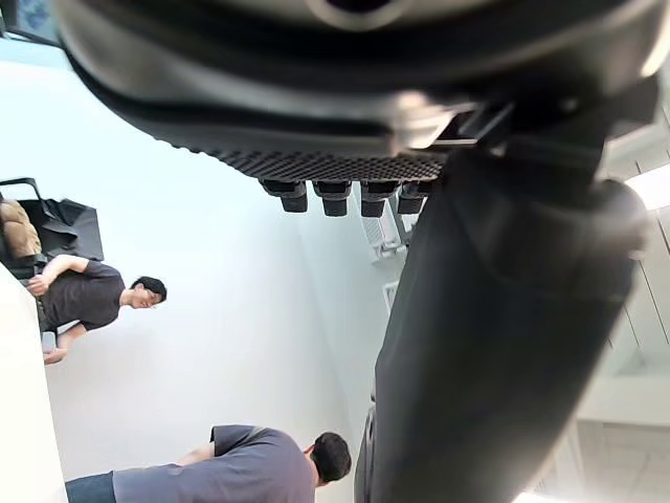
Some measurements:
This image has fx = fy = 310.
Tell me: pixel 270,451 or pixel 422,447, which is nearer the camera? Format: JSON
Answer: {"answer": "pixel 422,447"}
depth from camera for pixel 581,64
In cm, please. Format: JSON
Answer: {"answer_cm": 4}
what depth is pixel 543,144 at
In cm, please. Format: JSON
Answer: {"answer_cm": 5}
Estimate the camera's range to pixel 245,450. In cm, please. Format: JSON
Answer: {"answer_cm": 111}
Along the viewing direction, how far away is pixel 17,376? In cm, please. Format: JSON
Answer: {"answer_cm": 58}
